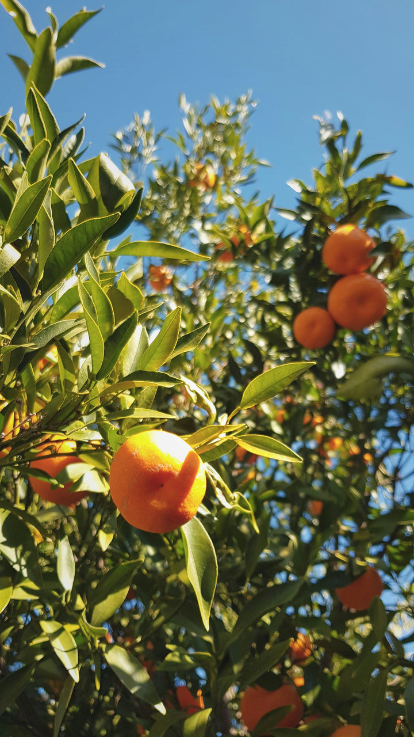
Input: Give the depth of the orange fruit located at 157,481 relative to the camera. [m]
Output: 0.457 m
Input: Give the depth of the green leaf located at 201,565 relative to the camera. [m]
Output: 0.485 m
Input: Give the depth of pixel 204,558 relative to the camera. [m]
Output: 0.490 m
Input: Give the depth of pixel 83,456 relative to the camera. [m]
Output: 0.530 m
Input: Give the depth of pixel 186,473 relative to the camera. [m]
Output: 0.467 m
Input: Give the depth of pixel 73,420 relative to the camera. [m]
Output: 0.469 m
